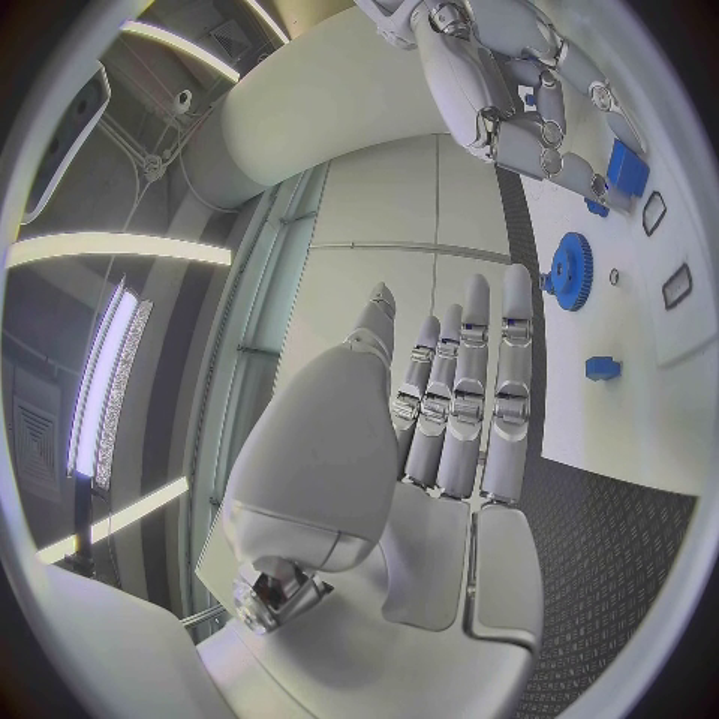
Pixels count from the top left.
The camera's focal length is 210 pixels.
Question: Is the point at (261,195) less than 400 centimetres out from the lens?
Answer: Yep.

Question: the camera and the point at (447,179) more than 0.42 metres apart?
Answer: Yep.

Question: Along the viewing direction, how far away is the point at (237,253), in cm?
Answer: About 162.6 centimetres.

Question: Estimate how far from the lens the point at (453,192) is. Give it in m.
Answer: About 1.007 metres.

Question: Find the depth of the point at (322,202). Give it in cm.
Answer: About 130.6 centimetres.

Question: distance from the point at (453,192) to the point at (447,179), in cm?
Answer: About 11.2 centimetres.

